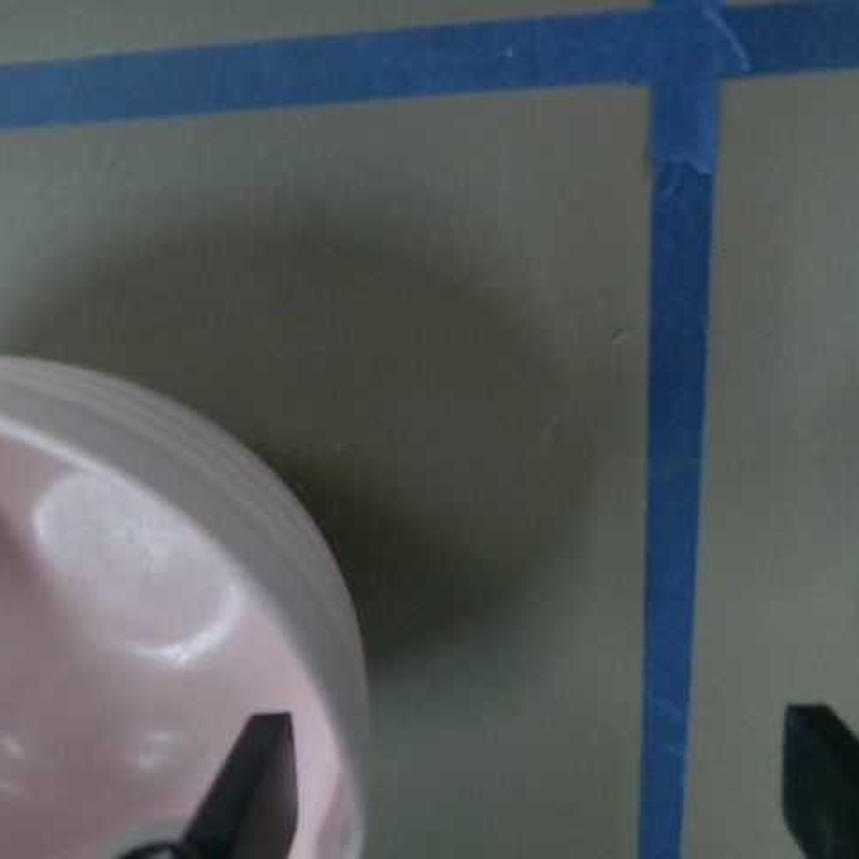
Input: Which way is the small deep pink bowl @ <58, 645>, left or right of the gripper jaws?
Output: Left.
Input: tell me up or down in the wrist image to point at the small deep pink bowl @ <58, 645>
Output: Up.
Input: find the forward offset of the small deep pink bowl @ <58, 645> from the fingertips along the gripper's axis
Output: Roughly 1.6 centimetres.
